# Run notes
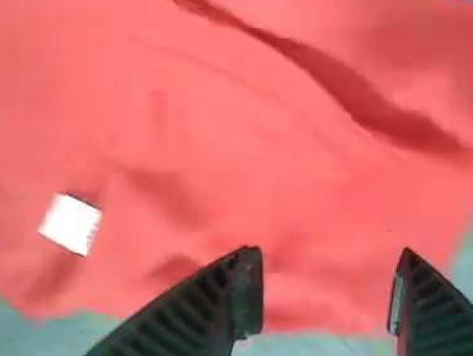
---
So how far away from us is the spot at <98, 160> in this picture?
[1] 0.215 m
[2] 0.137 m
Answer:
[1]
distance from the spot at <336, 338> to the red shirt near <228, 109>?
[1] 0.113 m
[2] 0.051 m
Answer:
[1]
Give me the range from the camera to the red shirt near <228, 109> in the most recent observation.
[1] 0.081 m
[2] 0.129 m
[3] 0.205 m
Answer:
[3]
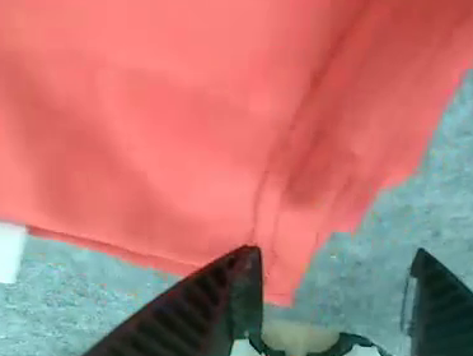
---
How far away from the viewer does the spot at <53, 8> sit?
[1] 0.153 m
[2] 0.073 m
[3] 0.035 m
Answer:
[1]
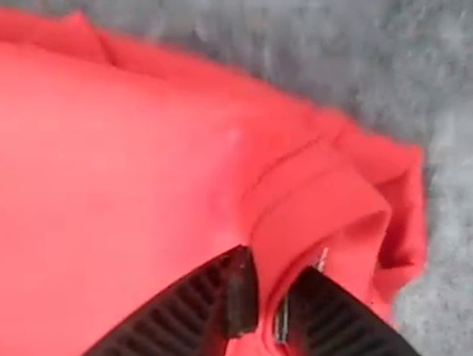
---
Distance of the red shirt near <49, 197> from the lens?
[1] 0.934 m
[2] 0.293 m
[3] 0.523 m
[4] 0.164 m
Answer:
[4]
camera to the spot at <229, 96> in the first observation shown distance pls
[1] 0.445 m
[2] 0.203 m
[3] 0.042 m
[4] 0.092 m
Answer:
[2]
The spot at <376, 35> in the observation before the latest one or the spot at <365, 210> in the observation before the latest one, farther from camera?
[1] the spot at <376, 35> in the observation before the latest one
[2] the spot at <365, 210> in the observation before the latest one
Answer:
[2]
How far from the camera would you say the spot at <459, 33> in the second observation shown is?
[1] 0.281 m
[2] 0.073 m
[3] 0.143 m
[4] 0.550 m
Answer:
[3]
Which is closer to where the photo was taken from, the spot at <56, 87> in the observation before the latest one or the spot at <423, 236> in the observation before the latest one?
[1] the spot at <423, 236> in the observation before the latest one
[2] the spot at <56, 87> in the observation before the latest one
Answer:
[2]
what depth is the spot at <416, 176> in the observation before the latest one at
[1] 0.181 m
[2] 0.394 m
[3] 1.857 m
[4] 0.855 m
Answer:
[1]
